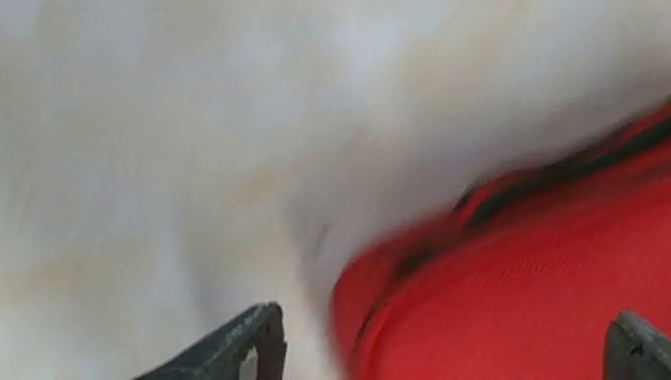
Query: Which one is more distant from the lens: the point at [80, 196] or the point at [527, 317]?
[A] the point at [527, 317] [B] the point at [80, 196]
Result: B
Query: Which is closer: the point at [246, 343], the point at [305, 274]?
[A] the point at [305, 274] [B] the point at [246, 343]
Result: B
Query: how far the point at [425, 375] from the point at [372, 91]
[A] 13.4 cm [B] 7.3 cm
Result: A
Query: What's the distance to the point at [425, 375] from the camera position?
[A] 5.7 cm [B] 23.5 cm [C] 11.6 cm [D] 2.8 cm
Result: B
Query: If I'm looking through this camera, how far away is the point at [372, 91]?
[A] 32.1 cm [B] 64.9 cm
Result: A
